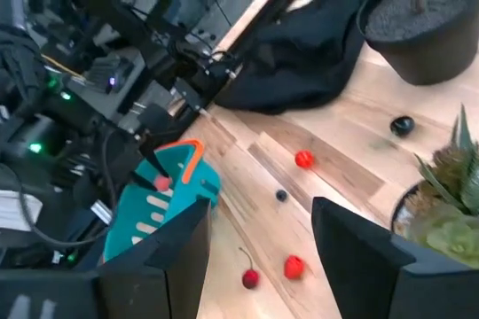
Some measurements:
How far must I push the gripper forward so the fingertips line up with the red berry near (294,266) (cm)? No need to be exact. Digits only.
17
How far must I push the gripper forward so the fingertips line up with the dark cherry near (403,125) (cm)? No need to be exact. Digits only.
22
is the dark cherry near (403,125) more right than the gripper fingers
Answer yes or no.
Yes
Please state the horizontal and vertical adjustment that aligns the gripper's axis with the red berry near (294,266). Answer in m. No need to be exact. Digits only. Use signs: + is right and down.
0.05, 0.18
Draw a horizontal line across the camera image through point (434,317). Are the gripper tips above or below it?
Above
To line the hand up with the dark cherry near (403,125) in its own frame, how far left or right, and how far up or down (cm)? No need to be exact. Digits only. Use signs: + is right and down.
18, 2
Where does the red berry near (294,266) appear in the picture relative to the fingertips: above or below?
Below
